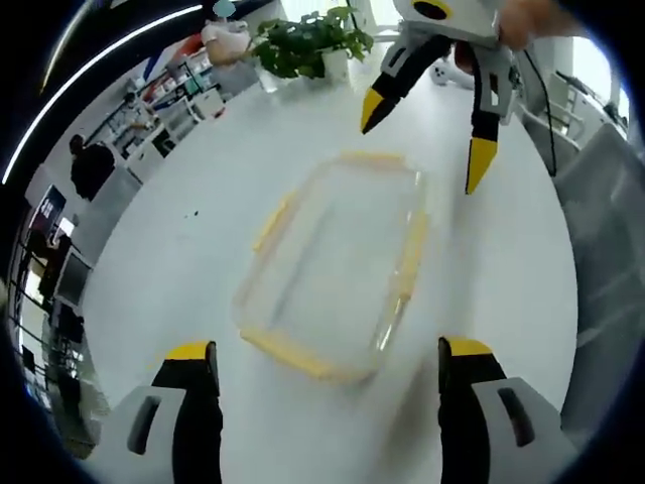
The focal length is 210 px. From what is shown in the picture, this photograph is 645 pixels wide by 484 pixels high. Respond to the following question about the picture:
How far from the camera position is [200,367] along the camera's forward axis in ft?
0.217

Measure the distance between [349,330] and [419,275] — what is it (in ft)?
0.270

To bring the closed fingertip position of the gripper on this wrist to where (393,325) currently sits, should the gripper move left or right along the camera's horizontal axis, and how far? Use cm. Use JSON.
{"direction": "right", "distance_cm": 5.9}

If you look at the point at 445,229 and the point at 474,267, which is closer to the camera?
the point at 474,267

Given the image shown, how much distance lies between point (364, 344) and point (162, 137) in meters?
2.958

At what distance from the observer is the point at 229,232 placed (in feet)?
0.920

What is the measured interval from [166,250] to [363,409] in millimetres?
384

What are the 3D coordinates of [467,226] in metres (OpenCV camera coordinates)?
(0.152, -0.018, 0.198)

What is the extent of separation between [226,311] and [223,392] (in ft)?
0.313

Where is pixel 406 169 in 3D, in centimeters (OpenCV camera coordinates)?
(10.5, -9.7, 26.2)

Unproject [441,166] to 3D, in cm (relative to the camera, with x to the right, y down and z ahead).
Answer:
(15.6, -10.3, 25.1)

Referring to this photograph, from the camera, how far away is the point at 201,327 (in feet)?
0.693

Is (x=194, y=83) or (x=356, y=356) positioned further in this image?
(x=194, y=83)

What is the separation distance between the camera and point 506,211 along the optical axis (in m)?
0.192

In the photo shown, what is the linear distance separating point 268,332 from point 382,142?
1.008 feet

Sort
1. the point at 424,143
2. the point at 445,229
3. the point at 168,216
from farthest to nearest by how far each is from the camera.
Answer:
the point at 168,216, the point at 424,143, the point at 445,229

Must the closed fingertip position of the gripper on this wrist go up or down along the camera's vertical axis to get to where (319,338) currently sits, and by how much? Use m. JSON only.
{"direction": "down", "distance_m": 0.036}

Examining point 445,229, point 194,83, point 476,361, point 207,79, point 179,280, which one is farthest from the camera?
point 207,79

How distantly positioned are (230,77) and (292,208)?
5.588ft

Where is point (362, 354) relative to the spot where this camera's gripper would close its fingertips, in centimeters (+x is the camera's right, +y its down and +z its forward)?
(3.1, 4.5, 3.9)

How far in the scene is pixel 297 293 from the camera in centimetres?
20.8

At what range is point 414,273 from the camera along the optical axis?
189 millimetres

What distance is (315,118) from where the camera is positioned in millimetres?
408

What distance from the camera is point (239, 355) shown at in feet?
0.605

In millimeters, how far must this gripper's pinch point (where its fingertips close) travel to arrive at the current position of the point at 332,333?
63

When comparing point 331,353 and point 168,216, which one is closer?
point 331,353

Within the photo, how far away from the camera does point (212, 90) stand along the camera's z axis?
2065 millimetres
